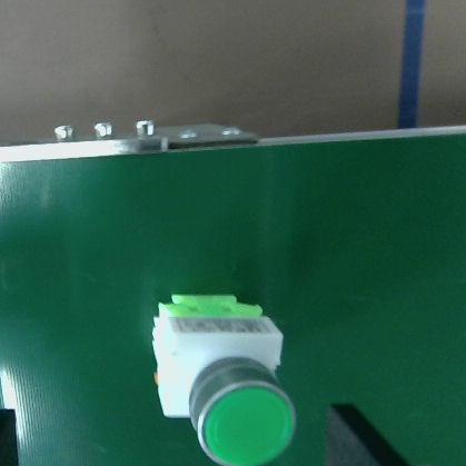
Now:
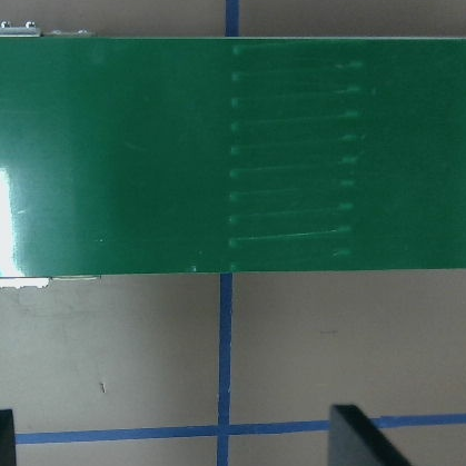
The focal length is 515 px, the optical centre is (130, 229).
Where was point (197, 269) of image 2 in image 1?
out of view
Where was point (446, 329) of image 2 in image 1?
out of view
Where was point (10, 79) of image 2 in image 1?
[114, 222]
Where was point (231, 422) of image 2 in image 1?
out of view
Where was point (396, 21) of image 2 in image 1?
out of view
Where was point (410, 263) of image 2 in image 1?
out of view
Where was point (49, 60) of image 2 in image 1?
[180, 187]
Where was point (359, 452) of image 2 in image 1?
on the gripper
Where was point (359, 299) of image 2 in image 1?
out of view
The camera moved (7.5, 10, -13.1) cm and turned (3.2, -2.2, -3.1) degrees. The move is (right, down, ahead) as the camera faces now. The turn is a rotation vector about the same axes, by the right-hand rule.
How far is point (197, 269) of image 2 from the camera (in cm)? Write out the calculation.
Same point in image 1: out of view, so can't triangulate
Depth ≈ 34.5 cm
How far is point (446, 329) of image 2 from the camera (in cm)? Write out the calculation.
Same point in image 1: out of view, so can't triangulate
Depth ≈ 43.7 cm
